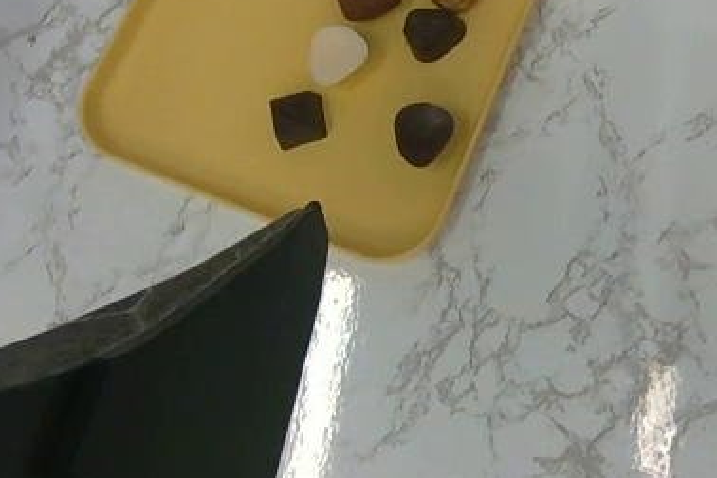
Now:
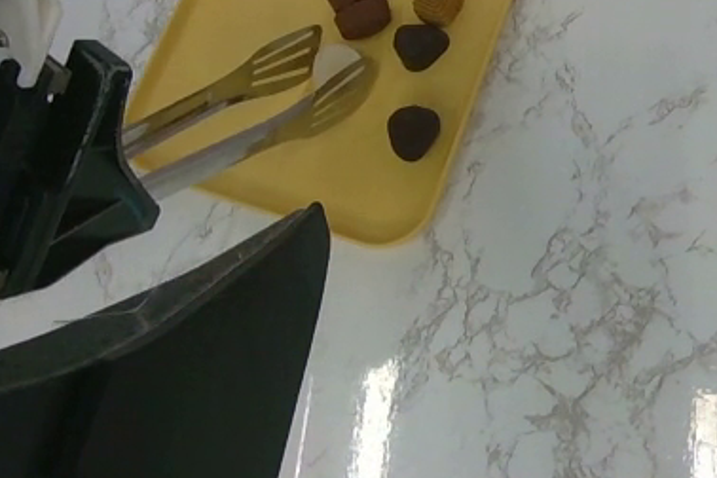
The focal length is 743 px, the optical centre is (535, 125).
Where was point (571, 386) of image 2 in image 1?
[587, 426]
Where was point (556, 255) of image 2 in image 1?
[576, 280]
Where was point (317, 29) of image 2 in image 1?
[316, 6]
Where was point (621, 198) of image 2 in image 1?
[650, 221]
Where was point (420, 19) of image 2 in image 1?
[434, 4]
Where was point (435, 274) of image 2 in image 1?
[439, 293]
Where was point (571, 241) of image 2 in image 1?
[593, 266]
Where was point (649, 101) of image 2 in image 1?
[686, 115]
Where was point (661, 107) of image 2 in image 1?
[698, 122]
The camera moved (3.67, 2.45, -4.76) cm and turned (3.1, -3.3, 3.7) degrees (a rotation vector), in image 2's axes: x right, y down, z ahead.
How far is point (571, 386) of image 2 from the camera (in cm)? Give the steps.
Same point in image 1: (587, 426)
Lens distortion: small
With the camera's turn undone = (587, 426) rotated by (-3.1, 3.3, -3.7) degrees = (653, 470)
Disparity in y = 470 - 386 = 84 px
Pixels from centre = 470 - 125 = 345 px
Depth = (focal length * move down - pixels from centre * move ahead) / disparity = (743 * 2.45 - 345 * (-4.76)) / 84 = (1820.35 - (-1642.2)) / 84 = 3462.55 / 84 = 41.2 cm
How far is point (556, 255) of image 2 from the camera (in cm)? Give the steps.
Same point in image 1: (576, 280)
Lens distortion: small
With the camera's turn undone = (576, 280) rotated by (-3.1, 3.3, -3.7) degrees = (631, 319)
Disparity in x = 631 - 556 = 75 px
Pixels from centre = 631 - 535 = 96 px
Depth = (focal length * move right - pixels from centre * move ahead) / disparity = (743 * 3.67 - 96 * (-4.76)) / 75 = (2726.81 - (-456.96)) / 75 = 3183.77 / 75 = 42.5 cm
